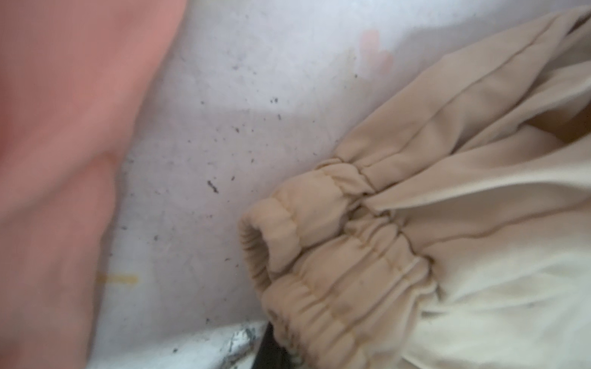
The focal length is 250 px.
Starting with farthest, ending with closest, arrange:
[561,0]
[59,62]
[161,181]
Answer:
1. [561,0]
2. [161,181]
3. [59,62]

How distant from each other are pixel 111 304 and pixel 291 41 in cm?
9.7

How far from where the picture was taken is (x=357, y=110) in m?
0.092

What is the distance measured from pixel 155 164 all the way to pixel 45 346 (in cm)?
5.2

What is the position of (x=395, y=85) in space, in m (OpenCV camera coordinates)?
(0.038, -0.036, 0.093)

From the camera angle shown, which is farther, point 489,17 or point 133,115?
point 489,17

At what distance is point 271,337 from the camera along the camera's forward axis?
75 mm

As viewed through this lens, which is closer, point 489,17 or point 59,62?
point 59,62

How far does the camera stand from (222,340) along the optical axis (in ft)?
0.330

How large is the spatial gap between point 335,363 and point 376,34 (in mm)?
96

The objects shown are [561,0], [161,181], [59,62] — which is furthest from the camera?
[561,0]

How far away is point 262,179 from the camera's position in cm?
8.9

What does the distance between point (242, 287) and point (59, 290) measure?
5.0cm

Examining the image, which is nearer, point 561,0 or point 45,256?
point 45,256

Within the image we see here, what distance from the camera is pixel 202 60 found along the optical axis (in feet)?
0.243

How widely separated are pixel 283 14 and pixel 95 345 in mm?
115

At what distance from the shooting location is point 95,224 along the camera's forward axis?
7.0 centimetres

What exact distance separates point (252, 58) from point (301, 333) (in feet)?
0.249

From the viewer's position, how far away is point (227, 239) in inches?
3.58

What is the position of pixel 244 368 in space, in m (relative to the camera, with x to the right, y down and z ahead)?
(-0.020, 0.067, 0.107)

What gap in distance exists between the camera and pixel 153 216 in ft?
0.268

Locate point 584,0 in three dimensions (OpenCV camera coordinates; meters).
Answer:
(0.139, -0.083, 0.111)

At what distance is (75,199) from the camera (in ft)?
0.211
